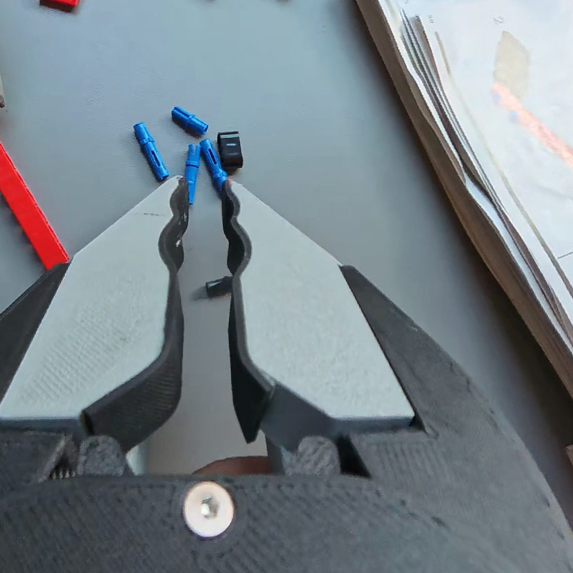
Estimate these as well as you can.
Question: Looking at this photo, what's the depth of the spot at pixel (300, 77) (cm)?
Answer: Its depth is about 17.3 cm.

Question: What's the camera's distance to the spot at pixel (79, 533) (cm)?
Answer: The spot at pixel (79, 533) sits about 4.9 cm away.

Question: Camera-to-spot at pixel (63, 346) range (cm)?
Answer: It's 7.1 cm away.

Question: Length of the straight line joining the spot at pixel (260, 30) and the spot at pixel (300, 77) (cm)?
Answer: They're about 2.7 cm apart.

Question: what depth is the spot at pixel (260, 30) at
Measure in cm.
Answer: I'd estimate 16.8 cm.

